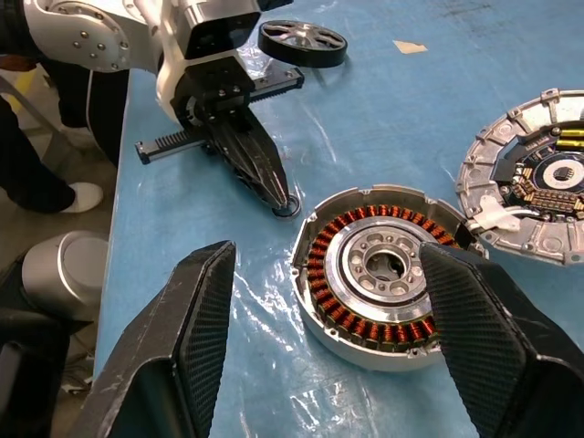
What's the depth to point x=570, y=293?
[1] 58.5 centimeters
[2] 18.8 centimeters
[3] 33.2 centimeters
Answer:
2
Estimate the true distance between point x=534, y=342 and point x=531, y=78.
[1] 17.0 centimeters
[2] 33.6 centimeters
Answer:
2
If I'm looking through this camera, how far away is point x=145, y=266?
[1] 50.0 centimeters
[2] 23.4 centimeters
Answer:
2
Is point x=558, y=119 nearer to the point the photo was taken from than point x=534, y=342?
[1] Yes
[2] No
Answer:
2
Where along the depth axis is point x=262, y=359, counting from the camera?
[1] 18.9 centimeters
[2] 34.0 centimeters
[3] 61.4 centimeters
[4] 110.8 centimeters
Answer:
1
